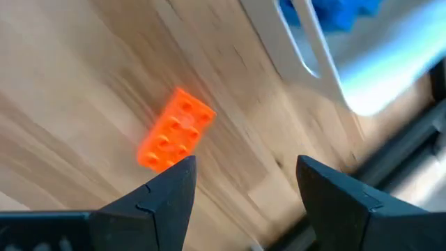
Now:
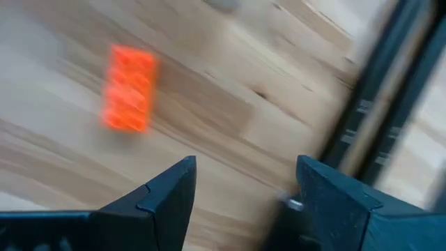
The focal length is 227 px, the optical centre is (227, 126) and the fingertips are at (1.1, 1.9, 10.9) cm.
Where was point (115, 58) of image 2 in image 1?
[176, 99]
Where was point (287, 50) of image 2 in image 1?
[315, 132]
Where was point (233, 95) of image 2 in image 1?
[257, 156]
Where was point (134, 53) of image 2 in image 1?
[196, 101]
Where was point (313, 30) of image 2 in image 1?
[340, 121]
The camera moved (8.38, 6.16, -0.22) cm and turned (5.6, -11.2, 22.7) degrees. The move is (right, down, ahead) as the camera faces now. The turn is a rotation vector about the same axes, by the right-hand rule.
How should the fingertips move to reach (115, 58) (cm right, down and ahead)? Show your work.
Match in image 1: (176, 99)
Lens distortion: small
Without the rotation = (176, 99) rotated by (-5.6, 11.2, -22.7) degrees = (218, 134)
Shift in x = 218 - 115 = 103 px
Pixels from centre = 218 - 227 = -9 px
Depth = (focal length · move right - pixels from centre · move ahead) / shift = (227 · 8.38 - (-9) · (-0.22)) / 103 = (1902.26 - 1.98) / 103 = 1900.28 / 103 = 18.4 cm
Right of the camera = (x - centre x) · depth / focal length = (115 - 227) · 18.4 / 227 = -9.1 cm
Down from the camera = (y - centre y) · depth / focal length = (58 - 126) · 18.4 / 227 = -5.5 cm
From the fingertips = (right, down, depth) - fingertips = (-9.1, -5.5, 18.4) - (1.1, 1.9, 10.9) = (-10.2, -7.4, 7.5) cm
Between the fingers? no
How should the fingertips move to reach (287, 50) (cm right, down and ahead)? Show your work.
Match in image 1: (315, 132)
Lens distortion: small
Without the rotation = (315, 132) rotated by (-5.6, 11.2, -22.7) degrees = (369, 108)
Shift in x = 369 - 287 = 82 px
Pixels from centre = 369 - 227 = 142 px
Depth = (focal length · move right - pixels from centre · move ahead) / shift = (227 · 8.38 - 142 · (-0.22)) / 82 = (1902.26 - (-31.24)) / 82 = 1933.5 / 82 = 23.6 cm
Right of the camera = (x - centre x) · depth / focal length = (287 - 227) · 23.6 / 227 = 6.2 cm
Down from the camera = (y - centre y) · depth / focal length = (50 - 126) · 23.6 / 227 = -7.9 cm
From the fingertips = (right, down, depth) - fingertips = (6.2, -7.9, 23.6) - (1.1, 1.9, 10.9) = (5.1, -9.8, 12.7) cm
Between the fingers? no
